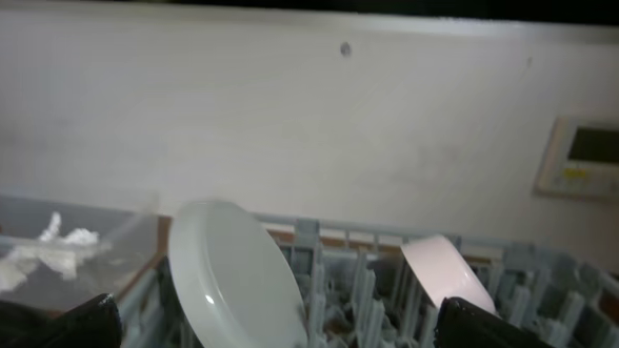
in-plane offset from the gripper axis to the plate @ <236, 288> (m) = 0.034 left, then 0.110 down
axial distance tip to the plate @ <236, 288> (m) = 0.137
